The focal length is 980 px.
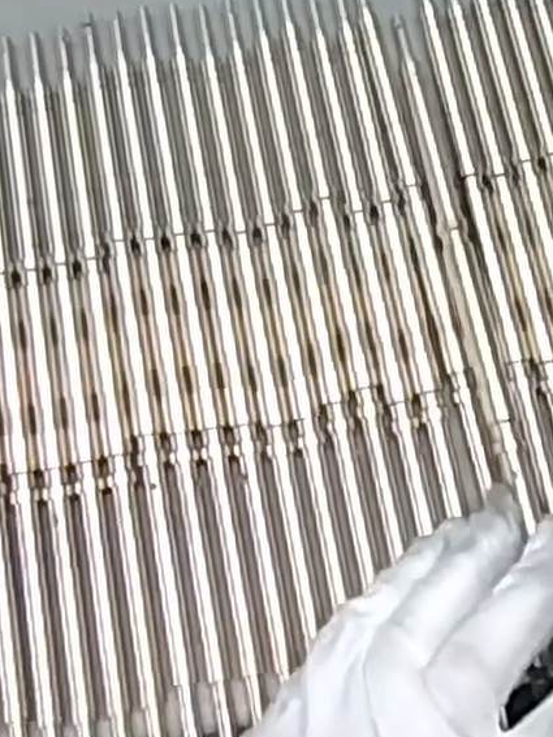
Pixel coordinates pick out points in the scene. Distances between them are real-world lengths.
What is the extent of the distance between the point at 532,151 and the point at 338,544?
148 mm

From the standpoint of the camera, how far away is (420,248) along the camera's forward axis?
32.5 cm

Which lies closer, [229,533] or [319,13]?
[229,533]

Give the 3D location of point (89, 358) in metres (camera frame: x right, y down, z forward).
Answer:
(-0.060, -0.004, 0.323)

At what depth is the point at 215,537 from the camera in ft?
1.020

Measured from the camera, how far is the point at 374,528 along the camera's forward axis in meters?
0.308

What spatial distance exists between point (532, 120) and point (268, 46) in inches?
3.83

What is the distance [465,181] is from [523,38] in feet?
0.200

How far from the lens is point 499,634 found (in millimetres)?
258

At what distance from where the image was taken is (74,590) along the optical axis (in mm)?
309

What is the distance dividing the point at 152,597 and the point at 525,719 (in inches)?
4.54

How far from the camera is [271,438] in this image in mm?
316

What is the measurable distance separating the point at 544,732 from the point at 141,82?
0.242 meters

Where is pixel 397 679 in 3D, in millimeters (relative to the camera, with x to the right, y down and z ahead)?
(31, 79, 259)

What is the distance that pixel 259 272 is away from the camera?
32.7 centimetres

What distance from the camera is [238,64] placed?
1.126 feet

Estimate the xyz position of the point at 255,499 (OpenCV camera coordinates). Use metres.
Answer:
(-0.006, 0.040, 0.312)

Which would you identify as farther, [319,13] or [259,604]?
[319,13]

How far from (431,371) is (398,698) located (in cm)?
10.4

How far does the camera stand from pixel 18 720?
301 mm
